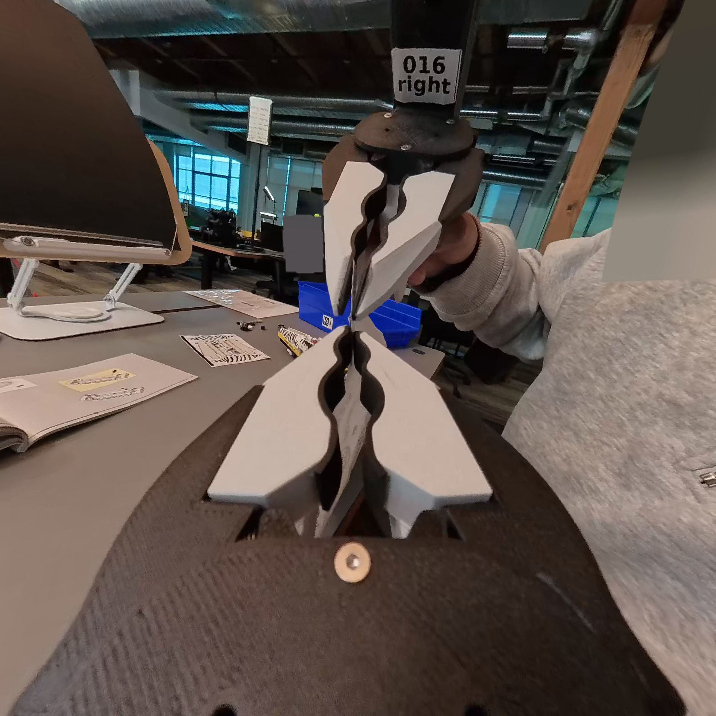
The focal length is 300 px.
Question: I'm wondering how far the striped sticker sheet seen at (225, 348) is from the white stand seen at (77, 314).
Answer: ~25.8 cm

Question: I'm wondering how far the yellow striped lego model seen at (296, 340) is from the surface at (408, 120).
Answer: ~38.7 cm

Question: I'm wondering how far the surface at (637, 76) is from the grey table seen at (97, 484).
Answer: ~372.7 cm

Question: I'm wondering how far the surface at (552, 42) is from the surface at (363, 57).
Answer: ~255.0 cm

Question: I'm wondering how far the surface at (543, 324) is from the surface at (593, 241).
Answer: ~10.3 cm

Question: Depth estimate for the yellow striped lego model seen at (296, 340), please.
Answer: ~53.0 cm

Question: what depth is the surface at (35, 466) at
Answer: ~24.5 cm

